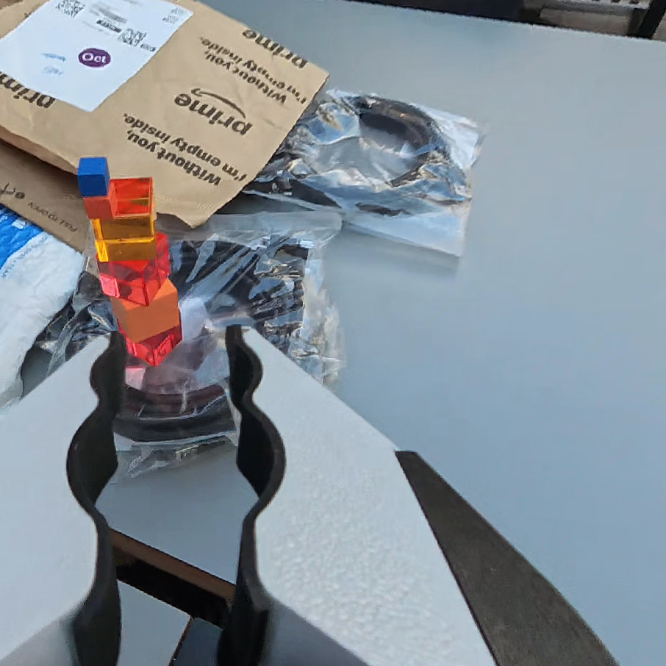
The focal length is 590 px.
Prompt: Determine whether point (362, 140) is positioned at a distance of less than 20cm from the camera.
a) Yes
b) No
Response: b

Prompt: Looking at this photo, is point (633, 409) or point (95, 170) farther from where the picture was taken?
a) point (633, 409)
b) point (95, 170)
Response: a

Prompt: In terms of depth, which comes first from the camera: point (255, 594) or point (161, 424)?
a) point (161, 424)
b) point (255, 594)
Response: b

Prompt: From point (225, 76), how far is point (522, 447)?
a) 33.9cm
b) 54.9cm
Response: a

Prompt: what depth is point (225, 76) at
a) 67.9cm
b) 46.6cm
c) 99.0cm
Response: b

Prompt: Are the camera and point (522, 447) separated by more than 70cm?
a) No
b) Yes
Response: a

